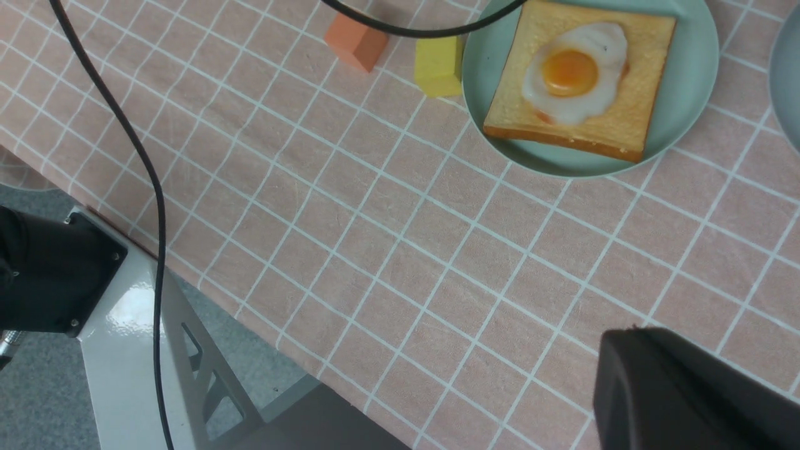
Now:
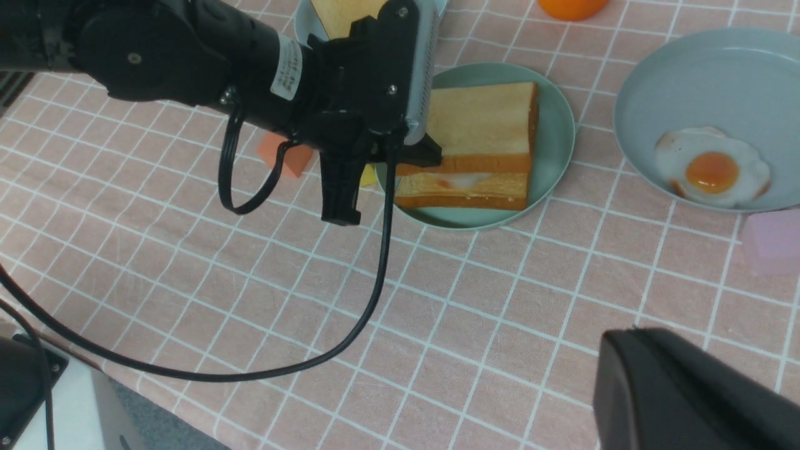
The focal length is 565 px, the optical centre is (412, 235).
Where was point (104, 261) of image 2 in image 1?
[157, 141]
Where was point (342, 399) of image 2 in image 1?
[406, 336]
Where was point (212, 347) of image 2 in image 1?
[274, 258]
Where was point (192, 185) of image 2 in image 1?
[249, 63]
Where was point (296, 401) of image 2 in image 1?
[359, 330]
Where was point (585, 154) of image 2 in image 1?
[721, 97]
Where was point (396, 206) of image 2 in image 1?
[482, 134]
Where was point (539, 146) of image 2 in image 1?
[668, 78]
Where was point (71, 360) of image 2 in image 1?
[130, 248]
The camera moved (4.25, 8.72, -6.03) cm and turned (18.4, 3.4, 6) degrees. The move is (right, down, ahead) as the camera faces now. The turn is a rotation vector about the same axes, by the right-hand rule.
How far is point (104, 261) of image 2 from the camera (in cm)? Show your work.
Match in image 1: (157, 141)
Lens distortion: small
Without the rotation = (157, 141) rotated by (-18.4, -3.4, -6) degrees = (114, 354)
Disparity in y = 354 - 261 = 93 px
Pixels from centre = 354 - 235 = 119 px
Depth = (focal length · move down - pixels from centre · move ahead) / disparity = (565 · 8.72 - 119 · (-6.03)) / 93 = (4926.8 - (-717.57)) / 93 = 5644.37 / 93 = 60.7 cm
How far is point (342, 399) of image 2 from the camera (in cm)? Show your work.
Match in image 1: (406, 336)
Lens distortion: small
Without the rotation = (406, 336) rotated by (-18.4, -3.4, -6) degrees = (392, 544)
Disparity in y = 544 - 399 = 145 px
Pixels from centre = 544 - 235 = 309 px
Depth = (focal length · move down - pixels from centre · move ahead) / disparity = (565 · 8.72 - 309 · (-6.03)) / 145 = (4926.8 - (-1863.27)) / 145 = 6790.07 / 145 = 46.8 cm
